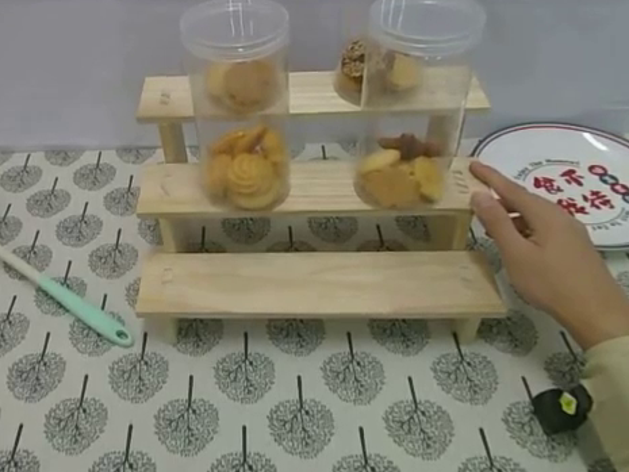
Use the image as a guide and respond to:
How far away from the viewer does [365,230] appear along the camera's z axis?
0.668m

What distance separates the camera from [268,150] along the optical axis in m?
0.516

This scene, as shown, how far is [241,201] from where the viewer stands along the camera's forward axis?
519 mm

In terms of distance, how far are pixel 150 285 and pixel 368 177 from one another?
20.8 centimetres

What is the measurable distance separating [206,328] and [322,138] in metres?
0.306

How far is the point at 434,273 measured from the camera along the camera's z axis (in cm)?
56.5

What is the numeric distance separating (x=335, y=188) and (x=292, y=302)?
10.9cm

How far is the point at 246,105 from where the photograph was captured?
1.716 ft

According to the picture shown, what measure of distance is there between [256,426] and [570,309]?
0.248m

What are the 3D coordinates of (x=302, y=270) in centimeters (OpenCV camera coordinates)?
(-1.1, 3.1, 56.6)

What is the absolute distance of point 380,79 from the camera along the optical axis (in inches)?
20.22

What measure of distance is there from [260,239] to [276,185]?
0.152 m

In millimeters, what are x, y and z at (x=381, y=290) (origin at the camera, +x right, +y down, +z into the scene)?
(52, 46, 548)

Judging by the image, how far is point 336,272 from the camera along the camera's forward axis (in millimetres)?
564

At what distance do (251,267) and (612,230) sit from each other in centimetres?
35.3

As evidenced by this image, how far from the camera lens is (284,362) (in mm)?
565

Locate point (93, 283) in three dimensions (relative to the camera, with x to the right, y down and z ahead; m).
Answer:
(-0.211, 0.051, 0.610)

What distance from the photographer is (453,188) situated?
0.554m
